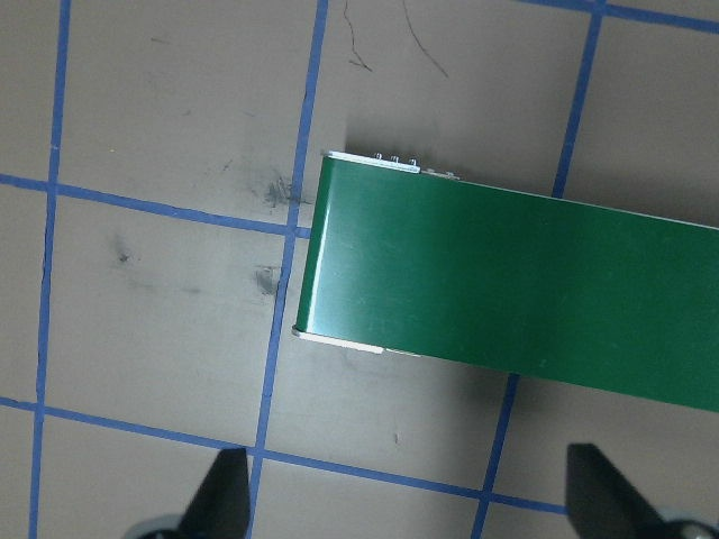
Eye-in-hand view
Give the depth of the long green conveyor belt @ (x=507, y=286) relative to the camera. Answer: Around 0.424 m.
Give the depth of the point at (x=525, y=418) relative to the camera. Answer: Around 0.517 m.
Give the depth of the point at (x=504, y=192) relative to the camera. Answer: Around 0.415 m.
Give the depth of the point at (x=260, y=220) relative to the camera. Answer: Around 0.503 m.
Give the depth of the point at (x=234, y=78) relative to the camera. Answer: Around 0.483 m.
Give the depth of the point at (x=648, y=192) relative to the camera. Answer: Around 0.474 m.
